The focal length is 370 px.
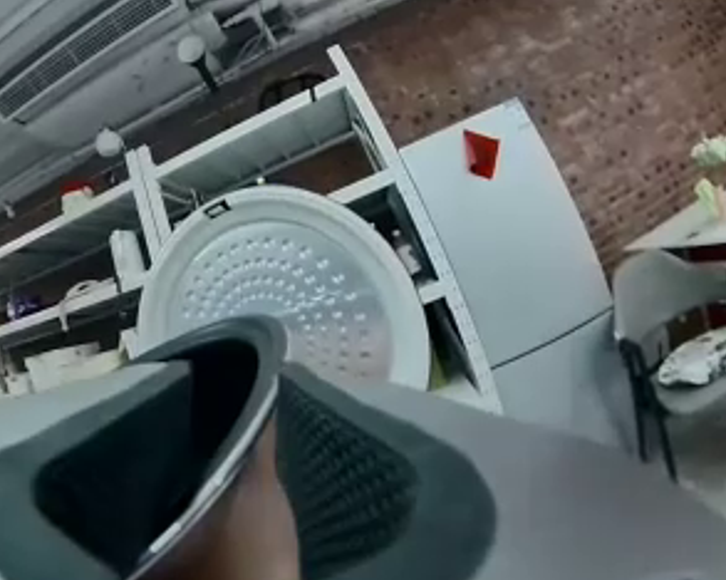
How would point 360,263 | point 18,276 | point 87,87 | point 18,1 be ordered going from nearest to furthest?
point 360,263
point 18,1
point 87,87
point 18,276

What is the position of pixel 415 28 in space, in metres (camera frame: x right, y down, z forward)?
(0.393, -1.435, 1.870)

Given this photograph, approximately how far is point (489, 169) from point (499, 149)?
0.083 m

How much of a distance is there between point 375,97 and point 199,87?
3.345 ft

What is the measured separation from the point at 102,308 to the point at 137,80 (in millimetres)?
1274

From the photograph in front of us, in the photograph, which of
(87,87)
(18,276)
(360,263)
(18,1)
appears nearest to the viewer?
(360,263)

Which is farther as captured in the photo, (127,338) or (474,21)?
(474,21)

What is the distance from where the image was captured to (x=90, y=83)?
1.363 m

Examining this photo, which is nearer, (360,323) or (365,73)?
(360,323)

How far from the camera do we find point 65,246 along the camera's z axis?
5.447 ft

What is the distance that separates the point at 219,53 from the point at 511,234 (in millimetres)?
1743

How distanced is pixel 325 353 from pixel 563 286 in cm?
127.1

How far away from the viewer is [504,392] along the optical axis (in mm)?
1383

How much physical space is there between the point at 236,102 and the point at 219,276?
199.7 centimetres

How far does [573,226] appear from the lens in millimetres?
1341

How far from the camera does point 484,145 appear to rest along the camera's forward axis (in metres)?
1.325

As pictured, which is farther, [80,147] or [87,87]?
[80,147]

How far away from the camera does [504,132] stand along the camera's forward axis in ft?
4.333

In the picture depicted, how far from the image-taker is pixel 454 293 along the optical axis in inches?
51.64

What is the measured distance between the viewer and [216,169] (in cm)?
156.8

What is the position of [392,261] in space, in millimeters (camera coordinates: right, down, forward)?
(22, -21, 292)

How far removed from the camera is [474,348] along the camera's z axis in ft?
4.326

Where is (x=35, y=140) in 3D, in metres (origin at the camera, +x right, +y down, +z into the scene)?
(-2.303, -0.980, 1.833)
